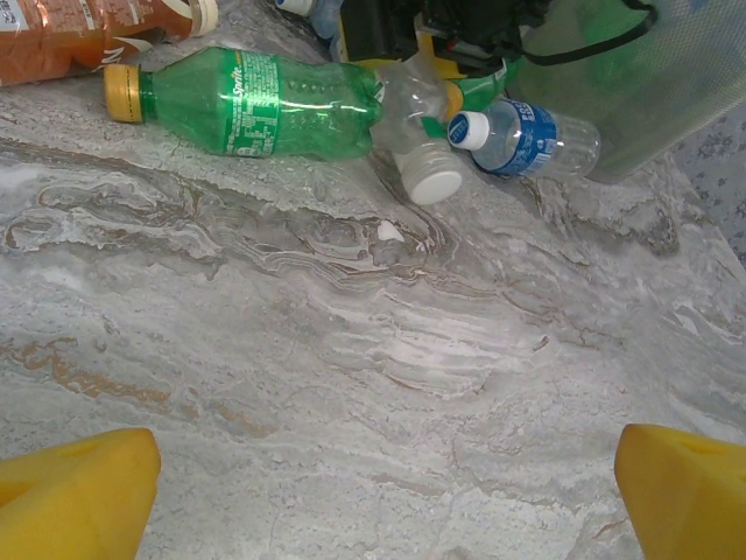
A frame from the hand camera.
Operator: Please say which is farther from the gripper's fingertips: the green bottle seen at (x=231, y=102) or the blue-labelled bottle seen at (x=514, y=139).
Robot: blue-labelled bottle
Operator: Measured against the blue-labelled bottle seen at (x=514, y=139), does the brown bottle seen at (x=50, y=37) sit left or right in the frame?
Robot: left
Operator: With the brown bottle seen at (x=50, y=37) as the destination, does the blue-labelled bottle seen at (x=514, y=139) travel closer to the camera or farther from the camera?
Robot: closer
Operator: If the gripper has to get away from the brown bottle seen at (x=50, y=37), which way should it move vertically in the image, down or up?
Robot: down
